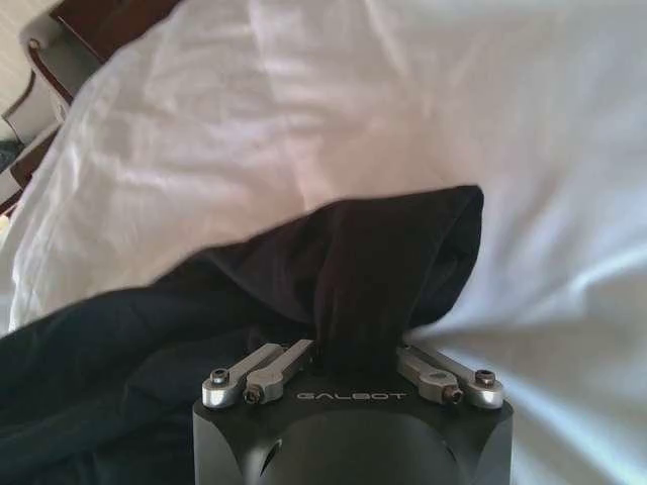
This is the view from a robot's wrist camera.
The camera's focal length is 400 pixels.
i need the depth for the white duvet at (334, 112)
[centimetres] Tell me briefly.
About 38.3 centimeters from the camera.

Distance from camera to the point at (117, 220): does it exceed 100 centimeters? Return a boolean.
False

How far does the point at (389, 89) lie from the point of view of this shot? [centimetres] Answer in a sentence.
Its depth is about 34.7 centimeters.

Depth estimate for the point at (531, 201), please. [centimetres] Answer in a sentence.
That's 19.7 centimeters.

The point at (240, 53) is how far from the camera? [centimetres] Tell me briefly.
About 61.9 centimeters from the camera.

